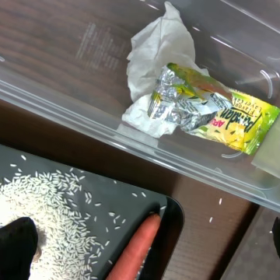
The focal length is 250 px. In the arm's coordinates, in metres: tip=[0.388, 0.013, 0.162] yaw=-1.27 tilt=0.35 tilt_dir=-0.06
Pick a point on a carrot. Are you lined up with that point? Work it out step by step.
Carrot: pixel (138, 248)
Spot straight below the gripper: (133, 152)
Error right in the picture ≈ 0.004 m
Error up in the picture ≈ -0.099 m
Picture right, in the arm's axes = (cos(yaw), sin(yaw)) = (cos(-1.27), sin(-1.27)) = (0.296, -0.955)
Picture up, in the arm's axes = (-sin(yaw), cos(yaw)) = (0.955, 0.296)
Move = error right · picture right + error up · picture up = 0.004 · (0.296, -0.955) + (-0.099) · (0.955, 0.296) = (-0.093, -0.033) m
New position = tip + move = (0.388, 0.013) + (-0.093, -0.033) = (0.295, -0.020) m
Length of the move = √((-0.093)² + (-0.033)²) = 0.099 m
Lined up (within 0.02 m)? 0.099 ≥ 0.02, so no
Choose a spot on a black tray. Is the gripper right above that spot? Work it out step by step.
Black tray: pixel (127, 200)
Spot straight below the gripper: (133, 152)
Error right in the picture ≈ -0.007 m
Error up in the picture ≈ -0.052 m
Picture right, in the arm's axes = (cos(yaw), sin(yaw)) = (cos(-1.27), sin(-1.27)) = (0.296, -0.955)
Picture up, in the arm's axes = (-sin(yaw), cos(yaw)) = (0.955, 0.296)
Move = error right · picture right + error up · picture up = -0.007 · (0.296, -0.955) + (-0.052) · (0.955, 0.296) = (-0.052, -0.009) m
New position = tip + move = (0.388, 0.013) + (-0.052, -0.009) = (0.336, 0.004) m
Length of the move = √((-0.052)² + (-0.009)²) = 0.053 m
Lined up (within 0.02 m)? 0.053 ≥ 0.02, so no
